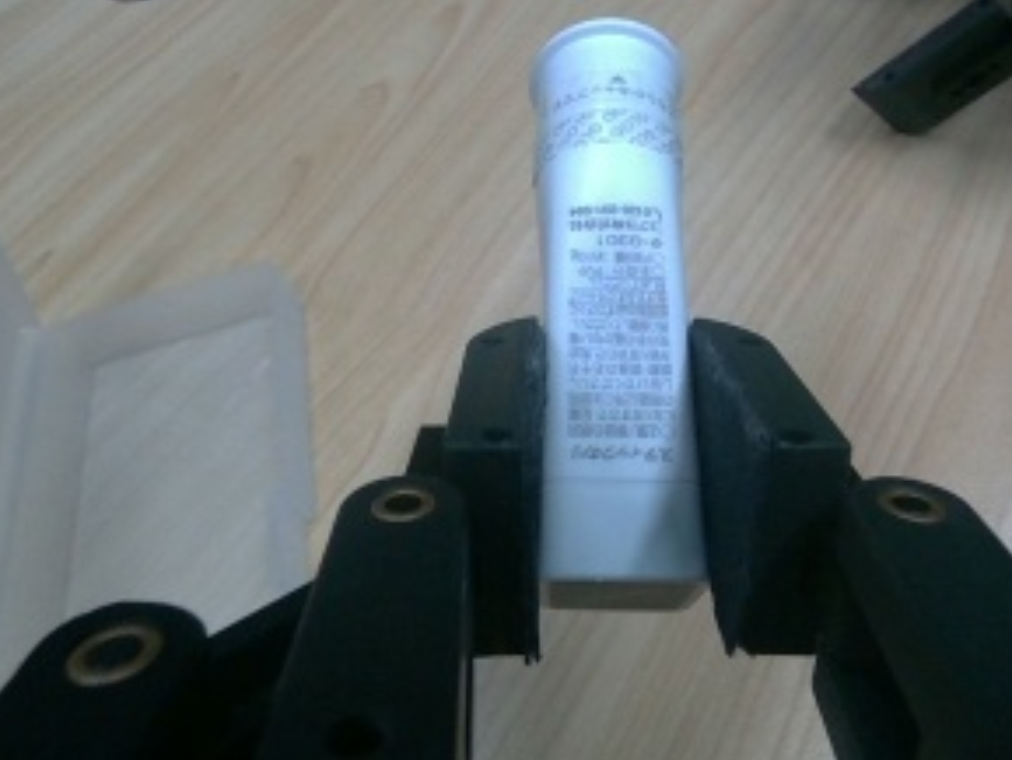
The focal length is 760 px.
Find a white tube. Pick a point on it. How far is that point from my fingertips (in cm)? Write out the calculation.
Where the fingertips would meet: at (607, 411), depth ≈ 11.4 cm
White tube: at (611, 271), depth ≈ 10.4 cm
Ahead = object depth − fingertip depth = 10.4 − 11.4 = -1.0 cm
Right of the fingertips ≈ 0.0 cm
Down from the fingertips ≈ -2.0 cm
Total distance = √(ahead² + right² + down²) = √((-1.0)² + 0.0² + (-2.0)²) = 2.2 cm
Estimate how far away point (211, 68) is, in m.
0.303
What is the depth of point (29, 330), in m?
0.210
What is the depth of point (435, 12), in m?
0.297
